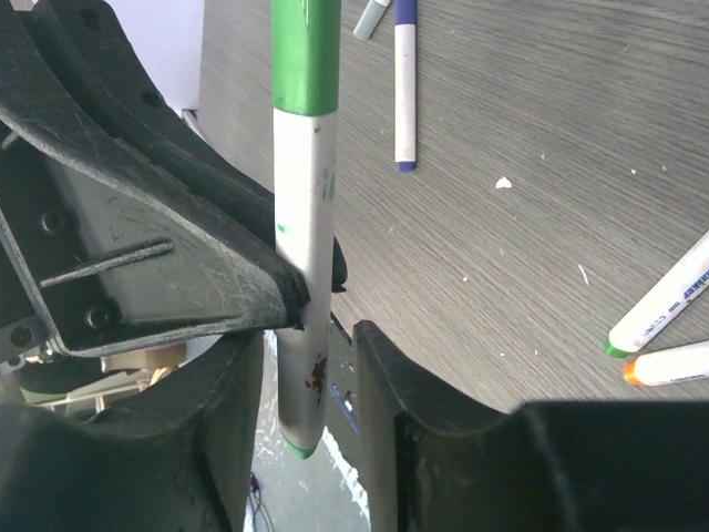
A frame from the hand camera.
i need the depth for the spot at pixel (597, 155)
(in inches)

9 in

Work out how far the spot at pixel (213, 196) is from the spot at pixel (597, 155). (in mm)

182 mm

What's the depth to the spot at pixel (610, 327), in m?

0.23 m

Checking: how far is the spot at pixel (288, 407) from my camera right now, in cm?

12 cm

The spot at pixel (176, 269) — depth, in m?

0.12 m

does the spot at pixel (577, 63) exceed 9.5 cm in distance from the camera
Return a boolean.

true

